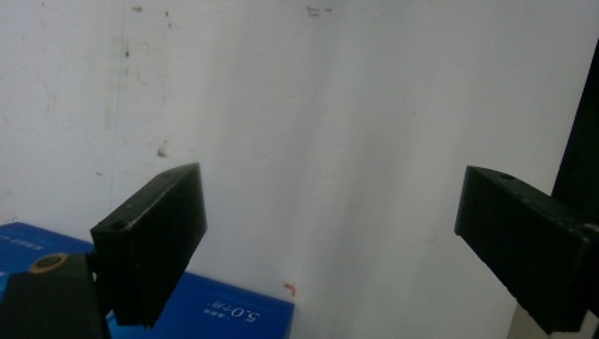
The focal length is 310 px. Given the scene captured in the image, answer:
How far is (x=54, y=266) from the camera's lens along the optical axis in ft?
0.210

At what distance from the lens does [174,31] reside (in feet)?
0.685

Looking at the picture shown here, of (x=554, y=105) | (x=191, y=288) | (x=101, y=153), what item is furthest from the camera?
(x=101, y=153)

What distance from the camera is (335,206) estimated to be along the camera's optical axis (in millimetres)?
201

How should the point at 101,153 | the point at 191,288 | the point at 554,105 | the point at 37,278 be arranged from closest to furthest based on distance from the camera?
the point at 37,278 → the point at 554,105 → the point at 191,288 → the point at 101,153

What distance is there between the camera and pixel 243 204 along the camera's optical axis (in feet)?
0.698

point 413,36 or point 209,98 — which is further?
point 209,98

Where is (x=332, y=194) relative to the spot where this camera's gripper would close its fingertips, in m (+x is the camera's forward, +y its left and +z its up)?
(0.088, -0.012, -0.010)

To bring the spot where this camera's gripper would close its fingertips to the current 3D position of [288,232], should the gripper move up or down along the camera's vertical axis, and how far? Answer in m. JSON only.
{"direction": "down", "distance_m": 0.037}

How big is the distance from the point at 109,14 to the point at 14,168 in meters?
0.150

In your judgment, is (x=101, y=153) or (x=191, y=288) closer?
(x=191, y=288)

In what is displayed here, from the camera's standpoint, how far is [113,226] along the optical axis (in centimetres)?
6.8

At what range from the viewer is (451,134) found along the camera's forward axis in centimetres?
18.4

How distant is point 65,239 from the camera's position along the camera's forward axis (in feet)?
0.785

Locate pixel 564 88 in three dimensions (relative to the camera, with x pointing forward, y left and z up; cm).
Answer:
(17.1, -15.0, 4.6)

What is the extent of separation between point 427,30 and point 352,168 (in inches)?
3.68

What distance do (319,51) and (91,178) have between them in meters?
0.197

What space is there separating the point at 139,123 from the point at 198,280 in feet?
0.399

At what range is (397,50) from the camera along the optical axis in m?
0.184

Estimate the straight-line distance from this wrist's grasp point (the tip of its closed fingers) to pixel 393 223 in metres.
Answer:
0.101

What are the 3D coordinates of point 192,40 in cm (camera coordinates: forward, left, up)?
(20.7, 7.2, 8.8)

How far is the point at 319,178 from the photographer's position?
7.91 inches

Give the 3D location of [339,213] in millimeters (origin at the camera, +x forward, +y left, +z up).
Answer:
(201, -27, -30)

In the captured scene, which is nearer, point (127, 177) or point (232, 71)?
point (232, 71)

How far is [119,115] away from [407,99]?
202mm

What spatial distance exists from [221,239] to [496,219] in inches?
7.10

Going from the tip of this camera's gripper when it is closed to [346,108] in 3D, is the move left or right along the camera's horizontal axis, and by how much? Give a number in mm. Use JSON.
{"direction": "right", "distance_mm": 20}
